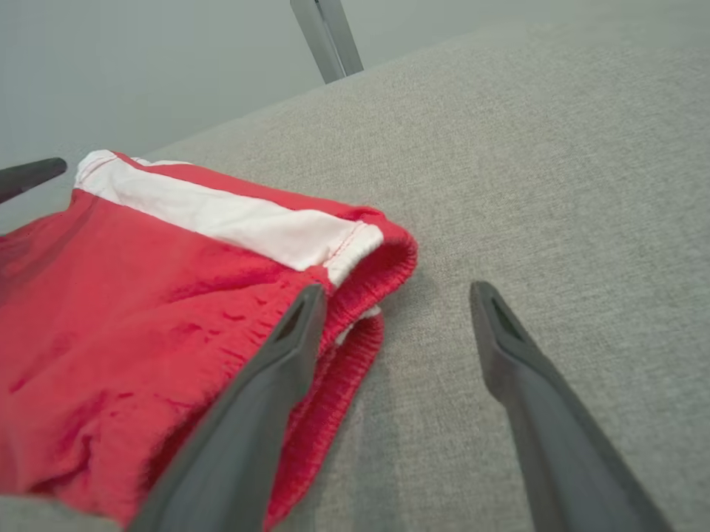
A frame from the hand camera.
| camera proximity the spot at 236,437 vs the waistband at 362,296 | The spot at 236,437. |
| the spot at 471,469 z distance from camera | 10.4 centimeters. |
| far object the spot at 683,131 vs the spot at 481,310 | The spot at 683,131. |
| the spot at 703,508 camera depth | 7.9 centimeters. |
